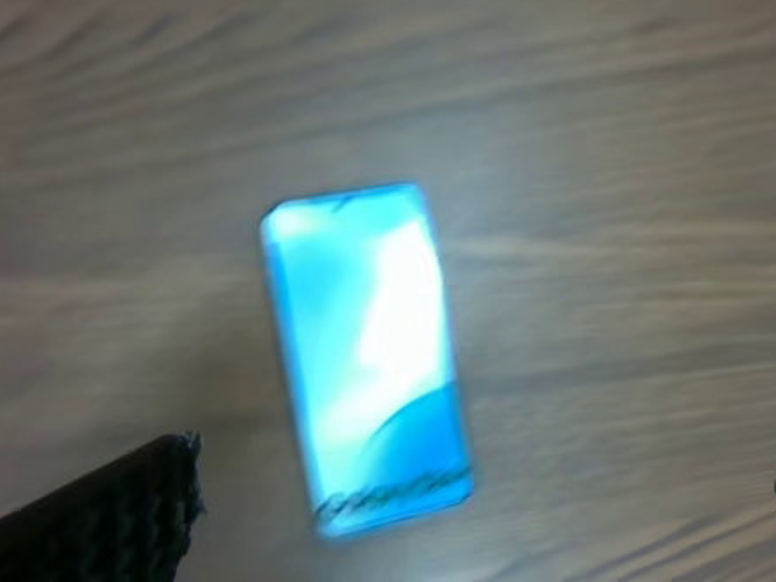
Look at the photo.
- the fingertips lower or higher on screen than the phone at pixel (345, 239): lower
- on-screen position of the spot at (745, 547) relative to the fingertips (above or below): below
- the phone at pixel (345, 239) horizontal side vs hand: left
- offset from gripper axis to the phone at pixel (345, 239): left 63 mm, then down 40 mm
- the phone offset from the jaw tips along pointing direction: 187 mm
